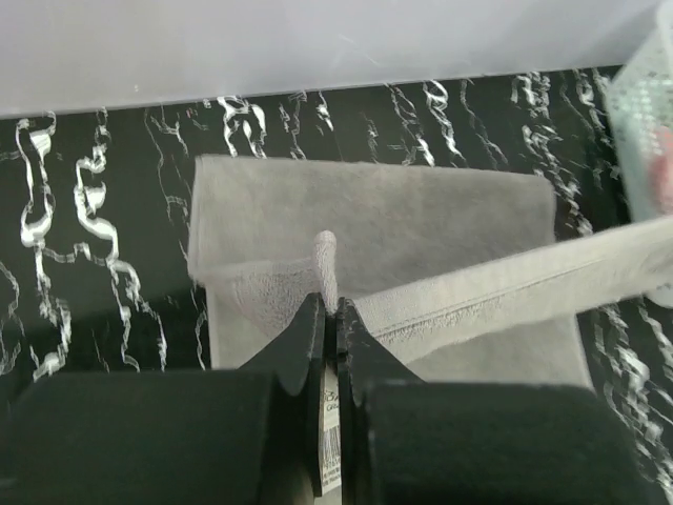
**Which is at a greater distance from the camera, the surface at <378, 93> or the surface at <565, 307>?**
the surface at <378, 93>

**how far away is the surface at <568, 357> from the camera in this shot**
39.3 centimeters

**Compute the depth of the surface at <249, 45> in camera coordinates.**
32.7 centimeters

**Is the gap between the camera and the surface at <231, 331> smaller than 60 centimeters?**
yes

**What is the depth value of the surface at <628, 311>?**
43.8 centimeters

